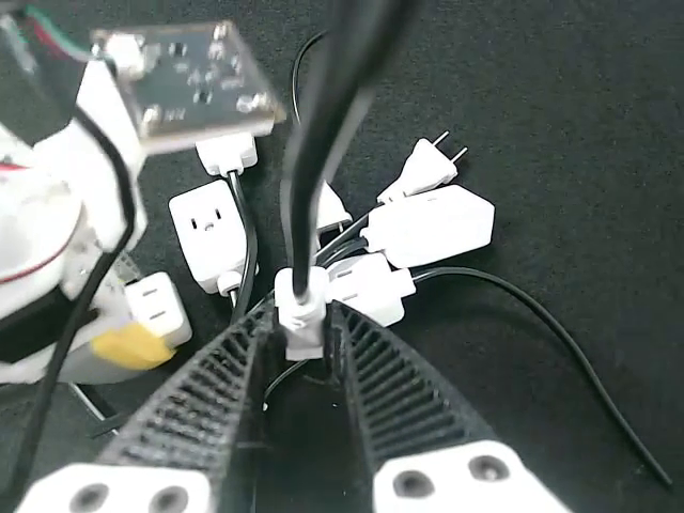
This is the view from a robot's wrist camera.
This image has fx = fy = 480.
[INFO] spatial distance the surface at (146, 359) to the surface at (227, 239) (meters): 0.059
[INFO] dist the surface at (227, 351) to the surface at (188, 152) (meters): 0.172
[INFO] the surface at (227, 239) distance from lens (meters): 0.211
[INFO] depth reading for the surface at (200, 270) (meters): 0.207
